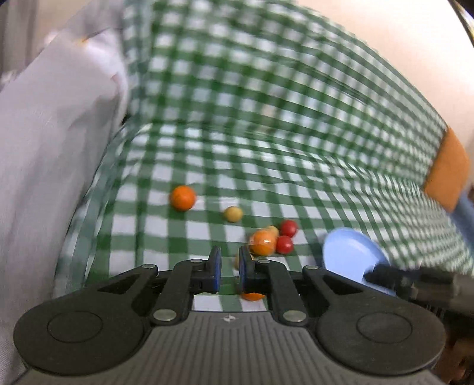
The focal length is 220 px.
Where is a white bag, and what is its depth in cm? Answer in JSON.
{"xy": [44, 178], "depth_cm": 16.5}
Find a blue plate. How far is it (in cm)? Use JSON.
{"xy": [352, 258], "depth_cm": 37.7}
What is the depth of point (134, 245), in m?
0.266
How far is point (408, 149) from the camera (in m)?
0.731
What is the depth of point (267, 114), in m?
0.569
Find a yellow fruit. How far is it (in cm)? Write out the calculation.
Position in the image: (233, 214)
Endpoints: (223, 214), (243, 214)
Apparent size = 243 - 223 = 20 px
Actual size ≈ 3.3 cm
Distance = focal length × actual size / apparent size = 220 × 3.3 / 20 = 36.3 cm
